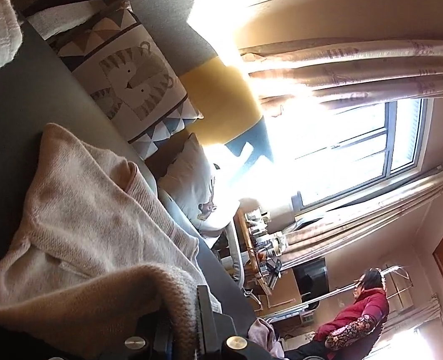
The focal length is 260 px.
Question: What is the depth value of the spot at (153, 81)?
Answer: 791 mm

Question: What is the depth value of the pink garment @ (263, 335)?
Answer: 790 mm

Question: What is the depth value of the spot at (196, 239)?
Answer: 491 mm

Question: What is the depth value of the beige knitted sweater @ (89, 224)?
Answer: 236 mm

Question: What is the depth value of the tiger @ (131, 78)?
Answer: 744 mm

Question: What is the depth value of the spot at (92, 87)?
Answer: 687 mm

